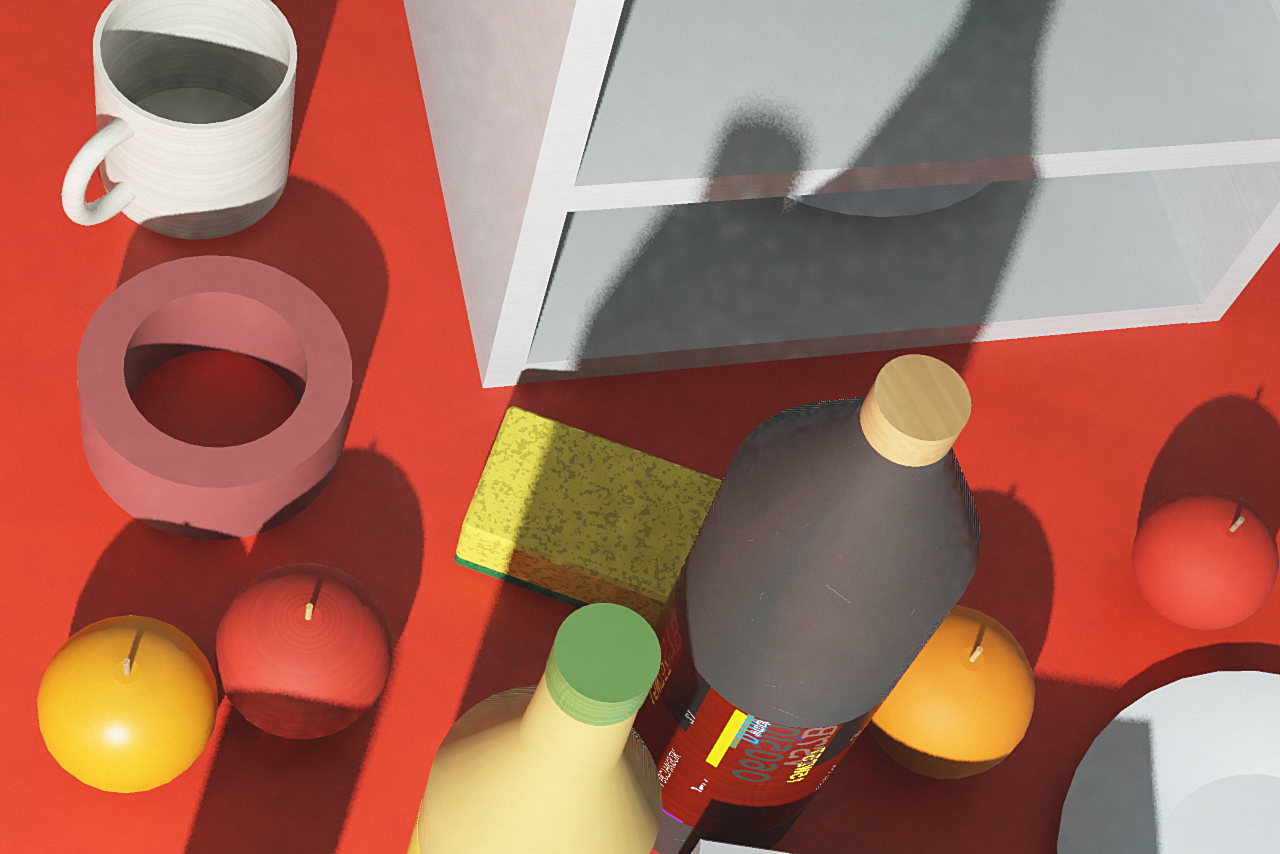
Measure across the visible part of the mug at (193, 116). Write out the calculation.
Real size ≈ 8.4 cm
Opposite edges: (96, 109), (291, 124)
Size in pixels = √((291 − 96)² + (124 − 109)²) = 196 px
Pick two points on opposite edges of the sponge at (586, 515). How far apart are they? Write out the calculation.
Real size ≈ 7.2 cm
Opposite edges: (557, 599), (613, 442)
Size in pixels = √((613 − 557)² + (599 − 442)²) = 167 px
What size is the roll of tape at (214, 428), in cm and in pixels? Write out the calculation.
Real size ≈ 12.2 cm
Opposite edges: (214, 256), (214, 539)
Size in pixels = 539 − 256 = 283 px
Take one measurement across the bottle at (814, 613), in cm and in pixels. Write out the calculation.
Real size ≈ 8.5 cm
Opposite edges: (688, 555), (913, 659)
Size in pixels = √((913 − 688)² + (659 − 555)²) = 248 px
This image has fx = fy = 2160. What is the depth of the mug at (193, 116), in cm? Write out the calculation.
Depth = focal length × real size / size in pixels = 2160 × 8.4 / 196 = 92.6 cm
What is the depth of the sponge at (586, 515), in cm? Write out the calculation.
Depth = focal length × real size / size in pixels = 2160 × 7.2 / 167 = 93.1 cm
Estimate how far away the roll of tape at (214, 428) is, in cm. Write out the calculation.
Depth = focal length × real size / size in pixels = 2160 × 12.2 / 283 = 93.1 cm
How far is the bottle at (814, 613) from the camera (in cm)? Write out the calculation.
Depth = focal length × real size / size in pixels = 2160 × 8.5 / 248 = 74.0 cm
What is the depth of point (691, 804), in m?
0.837
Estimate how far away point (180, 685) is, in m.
0.825
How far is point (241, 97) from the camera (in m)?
1.029
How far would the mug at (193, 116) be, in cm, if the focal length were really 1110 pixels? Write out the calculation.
Depth = focal length × real size / size in pixels = 1110 × 8.4 / 196 = 47.6 cm
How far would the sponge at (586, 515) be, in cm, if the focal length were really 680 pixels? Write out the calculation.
Depth = focal length × real size / size in pixels = 680 × 7.2 / 167 = 29.3 cm
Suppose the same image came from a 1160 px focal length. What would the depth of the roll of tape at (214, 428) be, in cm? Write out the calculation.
Depth = focal length × real size / size in pixels = 1160 × 12.2 / 283 = 50.0 cm
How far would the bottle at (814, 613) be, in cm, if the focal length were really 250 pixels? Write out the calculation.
Depth = focal length × real size / size in pixels = 250 × 8.5 / 248 = 8.6 cm
